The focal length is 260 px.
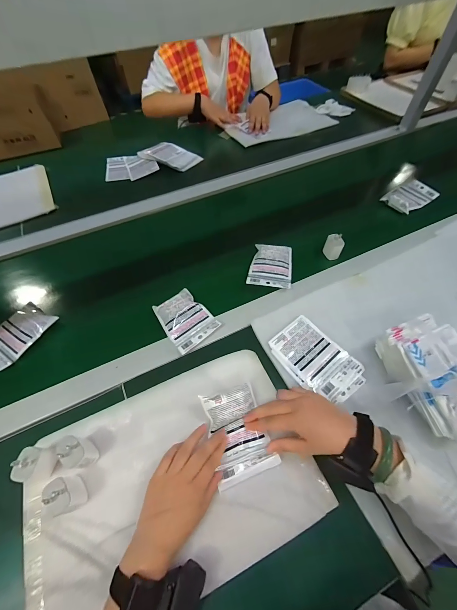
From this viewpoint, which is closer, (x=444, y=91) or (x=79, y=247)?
(x=79, y=247)

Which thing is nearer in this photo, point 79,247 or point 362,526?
point 362,526

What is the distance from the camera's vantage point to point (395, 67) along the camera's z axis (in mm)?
1238

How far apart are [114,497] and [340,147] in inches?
44.22

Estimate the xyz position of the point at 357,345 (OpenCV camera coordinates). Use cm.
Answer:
(24.3, 7.7, 48.4)

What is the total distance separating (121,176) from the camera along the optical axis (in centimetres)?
82.3

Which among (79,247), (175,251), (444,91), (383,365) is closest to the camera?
(383,365)

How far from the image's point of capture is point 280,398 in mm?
393

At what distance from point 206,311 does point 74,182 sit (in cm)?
162.3

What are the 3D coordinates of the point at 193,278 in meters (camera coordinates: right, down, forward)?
(-0.120, -0.091, 0.878)

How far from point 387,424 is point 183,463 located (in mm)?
330

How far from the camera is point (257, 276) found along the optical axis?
0.586 meters

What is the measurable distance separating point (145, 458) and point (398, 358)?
1.420 ft

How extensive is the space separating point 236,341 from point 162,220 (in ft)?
1.695

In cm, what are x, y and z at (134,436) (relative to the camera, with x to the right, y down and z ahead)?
(-15.1, 20.9, 41.1)

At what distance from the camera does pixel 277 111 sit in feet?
3.381

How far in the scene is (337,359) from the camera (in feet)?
1.537

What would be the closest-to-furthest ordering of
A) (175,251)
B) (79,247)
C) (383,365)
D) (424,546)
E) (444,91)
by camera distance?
1. (424,546)
2. (383,365)
3. (79,247)
4. (175,251)
5. (444,91)

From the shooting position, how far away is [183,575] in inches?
11.76

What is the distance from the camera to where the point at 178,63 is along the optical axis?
3.173 ft

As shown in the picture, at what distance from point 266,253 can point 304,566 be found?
0.548 metres

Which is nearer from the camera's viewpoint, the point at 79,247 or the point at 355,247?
the point at 79,247

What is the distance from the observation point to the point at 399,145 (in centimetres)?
135.3
